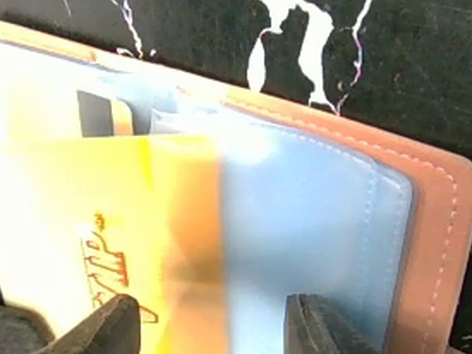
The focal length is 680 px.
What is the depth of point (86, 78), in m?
0.17
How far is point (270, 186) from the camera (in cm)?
14.4
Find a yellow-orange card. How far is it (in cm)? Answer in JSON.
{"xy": [93, 219], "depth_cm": 15.3}
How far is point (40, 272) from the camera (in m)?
0.16
